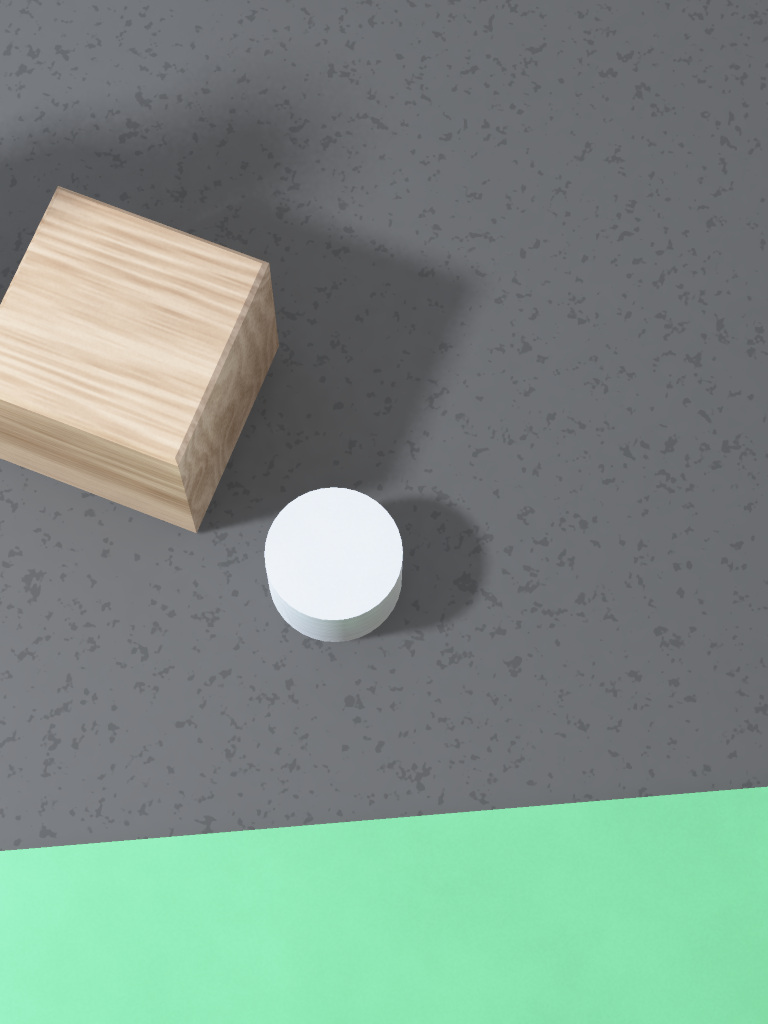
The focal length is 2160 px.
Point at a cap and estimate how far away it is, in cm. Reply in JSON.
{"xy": [334, 564], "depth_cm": 57.3}
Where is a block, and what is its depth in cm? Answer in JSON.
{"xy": [131, 357], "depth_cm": 55.1}
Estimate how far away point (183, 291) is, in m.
0.56
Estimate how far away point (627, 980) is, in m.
0.56
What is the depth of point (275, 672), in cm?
58.8
